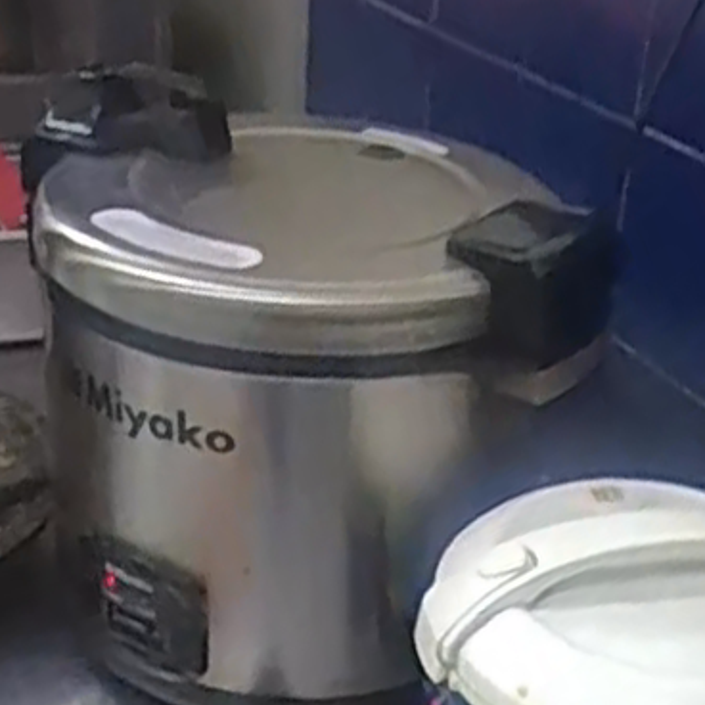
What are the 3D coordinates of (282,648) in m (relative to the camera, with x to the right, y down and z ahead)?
(-0.050, 0.212, 0.924)

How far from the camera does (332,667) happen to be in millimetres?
931

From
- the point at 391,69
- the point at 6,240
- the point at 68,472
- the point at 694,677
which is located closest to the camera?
the point at 694,677

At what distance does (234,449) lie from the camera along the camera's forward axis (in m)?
0.837

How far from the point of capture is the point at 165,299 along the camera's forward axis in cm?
83.8

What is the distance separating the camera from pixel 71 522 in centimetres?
107.2

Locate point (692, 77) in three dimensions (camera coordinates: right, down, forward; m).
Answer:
(0.273, -0.221, 1.063)

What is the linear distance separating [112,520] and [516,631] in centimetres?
35.2

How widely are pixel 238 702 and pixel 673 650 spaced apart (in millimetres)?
345

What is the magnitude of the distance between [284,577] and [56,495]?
0.909 ft

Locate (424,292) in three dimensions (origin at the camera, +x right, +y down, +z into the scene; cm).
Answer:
(4.5, -3.7, 81.2)

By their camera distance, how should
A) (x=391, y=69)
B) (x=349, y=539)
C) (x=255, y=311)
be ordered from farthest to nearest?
(x=391, y=69)
(x=349, y=539)
(x=255, y=311)

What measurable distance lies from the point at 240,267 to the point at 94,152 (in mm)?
244

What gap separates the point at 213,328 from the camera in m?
0.797

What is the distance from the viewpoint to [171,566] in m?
0.919

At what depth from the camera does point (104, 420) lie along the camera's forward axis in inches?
35.55

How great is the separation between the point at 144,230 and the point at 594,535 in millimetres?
347

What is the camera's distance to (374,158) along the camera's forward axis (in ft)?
3.490

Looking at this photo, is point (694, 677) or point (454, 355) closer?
point (694, 677)

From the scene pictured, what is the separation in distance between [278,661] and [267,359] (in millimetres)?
259

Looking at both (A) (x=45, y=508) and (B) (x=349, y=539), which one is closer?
(B) (x=349, y=539)

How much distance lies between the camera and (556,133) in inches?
60.81

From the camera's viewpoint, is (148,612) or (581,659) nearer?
(581,659)
